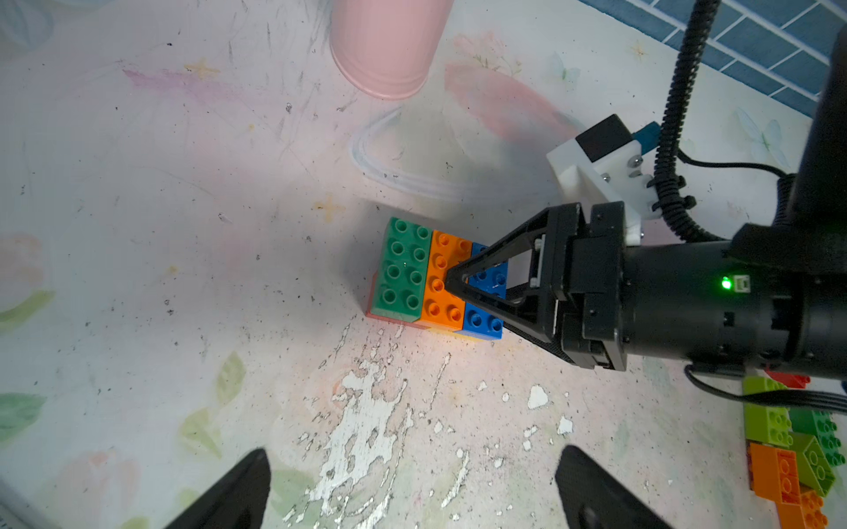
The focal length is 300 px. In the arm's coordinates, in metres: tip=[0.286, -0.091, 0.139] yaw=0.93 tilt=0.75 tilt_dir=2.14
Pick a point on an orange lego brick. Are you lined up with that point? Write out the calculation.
Orange lego brick: pixel (442, 313)
Where the gripper would land if lowered vertically: (357, 396)
Gap right in the image ≈ 0.043 m
Gap up in the image ≈ 0.052 m
Image right, in the arm's axes = (cos(yaw), sin(yaw)) = (cos(0.93), sin(0.93)) = (0.598, 0.802)
Image up, in the arm's axes = (-sin(yaw), cos(yaw)) = (-0.802, 0.598)
Move = gap right × image right + gap up × image up = 0.043 × (0.598, 0.802) + 0.052 × (-0.802, 0.598) = (-0.016, 0.066) m
Goal = tip + move = (0.286, -0.091) + (-0.016, 0.066) = (0.270, -0.025) m
Length of the move = √((-0.016)² + 0.066²) = 0.068 m
Lined up (within 0.02 m)? 0.068 ≥ 0.02, so no
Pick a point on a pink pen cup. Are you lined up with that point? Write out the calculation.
Pink pen cup: pixel (384, 34)
Where the gripper would land if lowered vertically: (357, 396)
Gap right in the image ≈ 0.001 m
Gap up in the image ≈ 0.244 m
Image right, in the arm's axes = (cos(yaw), sin(yaw)) = (cos(0.93), sin(0.93)) = (0.598, 0.802)
Image up, in the arm's axes = (-sin(yaw), cos(yaw)) = (-0.802, 0.598)
Move = gap right × image right + gap up × image up = 0.001 × (0.598, 0.802) + 0.244 × (-0.802, 0.598) = (-0.195, 0.147) m
Goal = tip + move = (0.286, -0.091) + (-0.195, 0.147) = (0.091, 0.056) m
Length of the move = √((-0.195)² + 0.147²) = 0.244 m
Lined up (within 0.02 m)? 0.244 ≥ 0.02, so no
